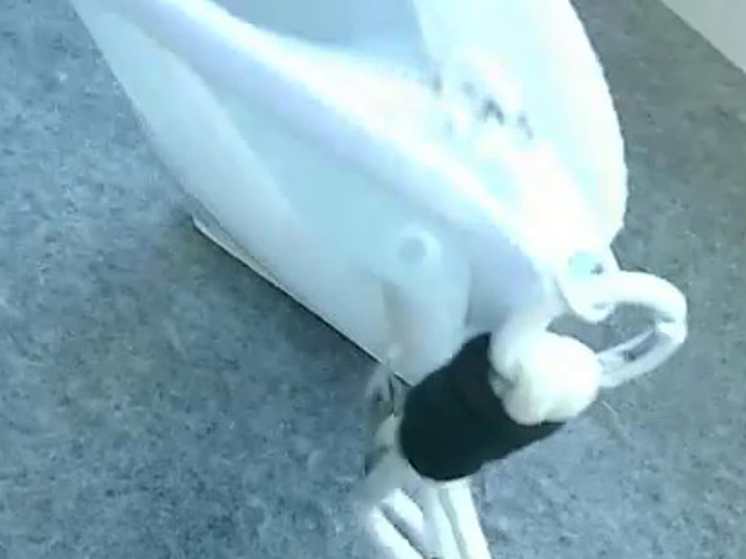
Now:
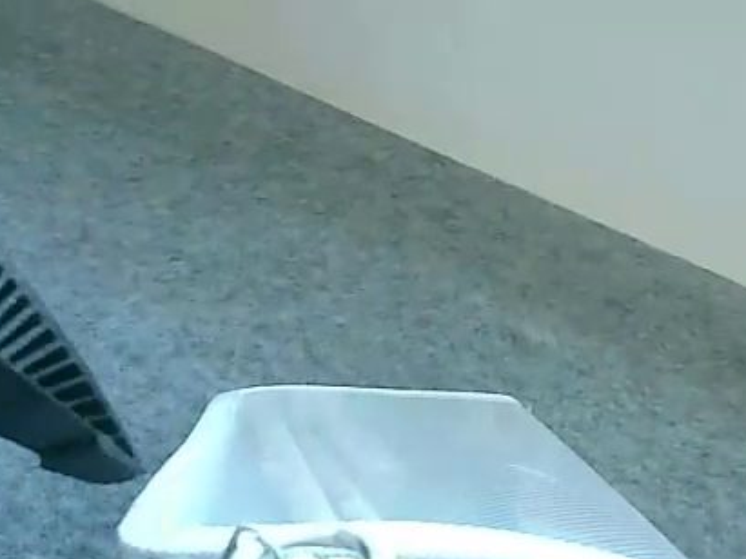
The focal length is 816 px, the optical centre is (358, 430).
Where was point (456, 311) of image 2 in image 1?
out of view
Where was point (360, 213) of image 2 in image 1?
[705, 182]
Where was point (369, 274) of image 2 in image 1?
[697, 265]
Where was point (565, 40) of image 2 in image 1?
out of view
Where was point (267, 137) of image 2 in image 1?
[619, 53]
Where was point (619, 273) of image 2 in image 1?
out of view
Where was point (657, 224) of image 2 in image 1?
out of view
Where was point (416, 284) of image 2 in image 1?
out of view
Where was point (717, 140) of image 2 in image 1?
out of view
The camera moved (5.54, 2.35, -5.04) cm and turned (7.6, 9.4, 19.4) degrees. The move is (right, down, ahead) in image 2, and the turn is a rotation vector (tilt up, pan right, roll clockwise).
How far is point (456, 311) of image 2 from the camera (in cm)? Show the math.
In image 1: out of view, so can't triangulate
Depth ~ 41.0 cm
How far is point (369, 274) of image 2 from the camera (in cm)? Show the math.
In image 1: (697, 265)
Lens distortion: small
With the camera's turn undone = (697, 265) rotated by (-7.6, -9.4, -19.4) degrees = (495, 305)
Parallax in x = 495 - 369 = 126 px
Pixels from centre = 495 - 358 = 137 px
Depth = (focal length * move right - pixels from centre * move ahead) / parallax = (816 * 5.54 - 137 * (-5.04)) / 126 = (4520.64 - (-690.48)) / 126 = 5211.12 / 126 = 41.4 cm
